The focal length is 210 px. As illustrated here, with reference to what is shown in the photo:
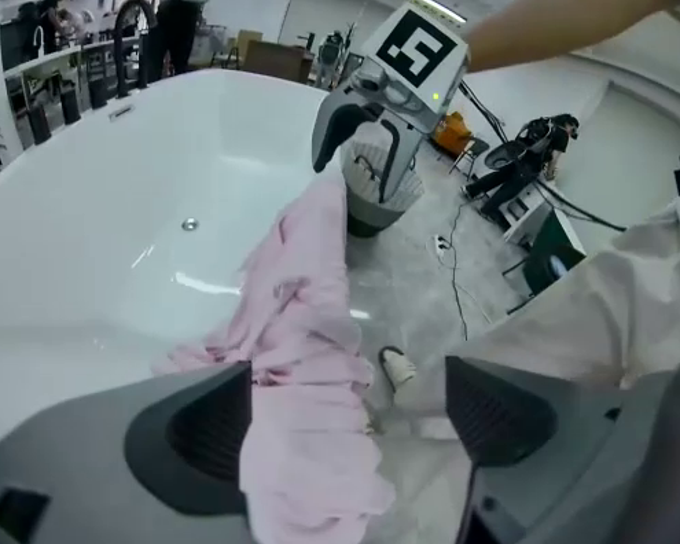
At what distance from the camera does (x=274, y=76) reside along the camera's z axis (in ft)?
4.175

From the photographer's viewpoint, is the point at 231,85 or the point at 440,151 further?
the point at 440,151

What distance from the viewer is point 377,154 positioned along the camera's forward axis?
104.0 cm

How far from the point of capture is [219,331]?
1.831ft

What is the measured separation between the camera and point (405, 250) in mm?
1255

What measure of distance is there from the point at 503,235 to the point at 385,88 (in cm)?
265.1

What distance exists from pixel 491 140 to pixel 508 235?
6.014 ft

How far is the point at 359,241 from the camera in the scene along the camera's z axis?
1182 mm

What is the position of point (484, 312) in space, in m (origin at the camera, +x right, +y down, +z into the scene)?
(0.903, 0.265, 1.132)

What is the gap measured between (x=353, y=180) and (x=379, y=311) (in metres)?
0.637

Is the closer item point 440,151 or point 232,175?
point 232,175

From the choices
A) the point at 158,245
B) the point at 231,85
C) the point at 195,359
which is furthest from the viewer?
the point at 231,85

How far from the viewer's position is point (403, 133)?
190 millimetres

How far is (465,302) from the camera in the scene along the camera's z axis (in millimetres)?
1126

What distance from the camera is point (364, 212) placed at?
1030 mm

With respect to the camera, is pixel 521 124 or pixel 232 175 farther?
pixel 521 124

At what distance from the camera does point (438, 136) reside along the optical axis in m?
3.195

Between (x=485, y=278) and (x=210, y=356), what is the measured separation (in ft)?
5.556

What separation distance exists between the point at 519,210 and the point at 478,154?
1.328 metres

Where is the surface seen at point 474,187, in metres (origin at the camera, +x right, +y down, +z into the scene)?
(1.668, -1.045, 2.167)

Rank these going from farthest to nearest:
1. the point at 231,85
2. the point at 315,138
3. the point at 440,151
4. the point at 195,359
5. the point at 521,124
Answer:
the point at 440,151
the point at 521,124
the point at 231,85
the point at 195,359
the point at 315,138

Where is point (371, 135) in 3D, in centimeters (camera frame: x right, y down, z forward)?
(41.8, -187.4, 249.2)

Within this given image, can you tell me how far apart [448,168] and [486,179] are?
3.383 feet
